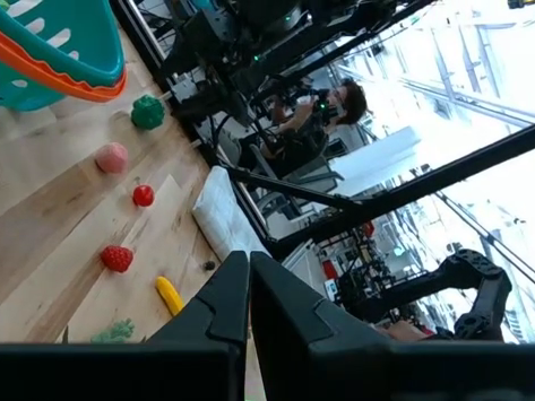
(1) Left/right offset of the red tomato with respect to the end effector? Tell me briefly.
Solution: From here, 10.1 cm to the left.
